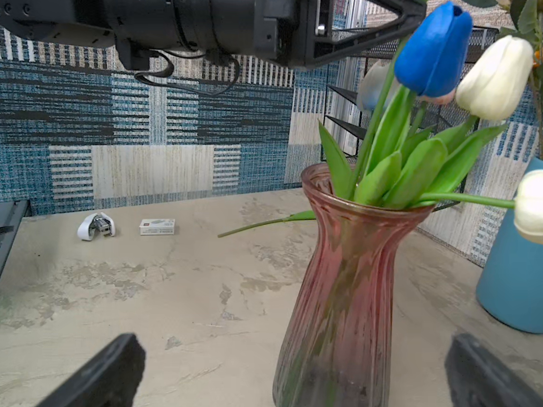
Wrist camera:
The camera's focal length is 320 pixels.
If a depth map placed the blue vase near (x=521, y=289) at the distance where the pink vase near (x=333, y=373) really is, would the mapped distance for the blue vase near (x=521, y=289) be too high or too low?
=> too low
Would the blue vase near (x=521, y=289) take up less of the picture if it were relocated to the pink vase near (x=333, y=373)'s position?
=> no
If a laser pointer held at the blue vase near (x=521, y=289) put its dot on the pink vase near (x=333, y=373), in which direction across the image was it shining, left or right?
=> left
